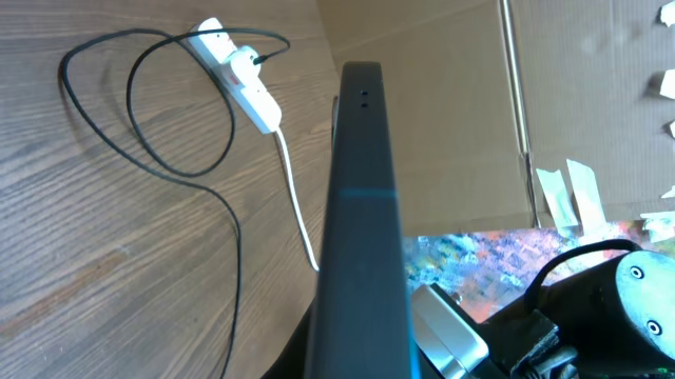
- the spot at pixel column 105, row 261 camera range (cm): 36.8
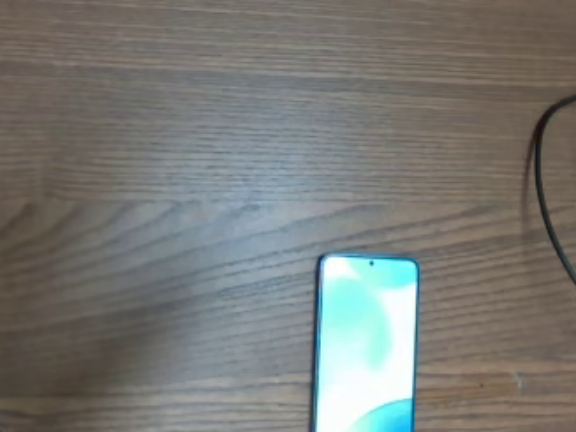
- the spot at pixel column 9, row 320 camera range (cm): 35.3
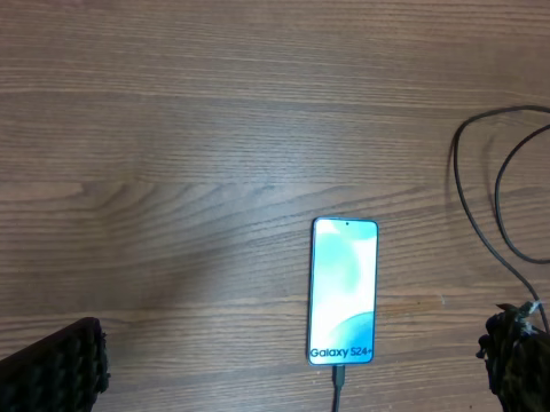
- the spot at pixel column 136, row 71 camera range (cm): 37.6
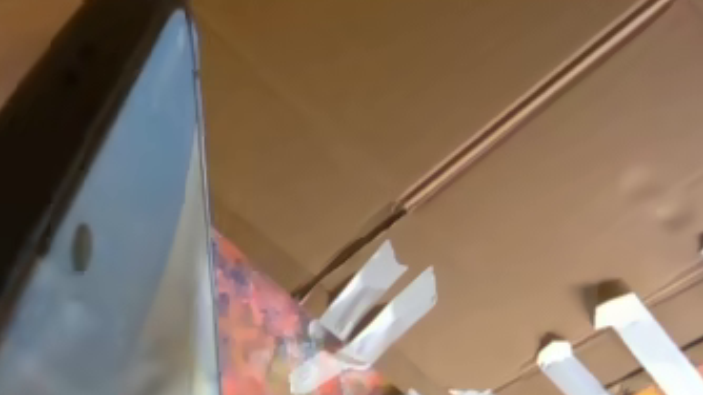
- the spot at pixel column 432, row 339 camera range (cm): 100.0
